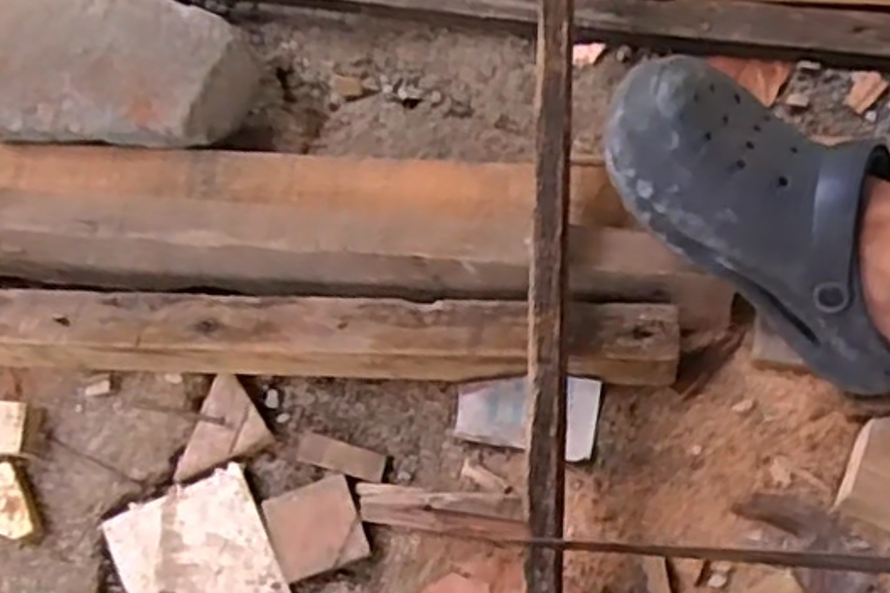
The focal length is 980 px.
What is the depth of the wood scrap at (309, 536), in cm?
68.6
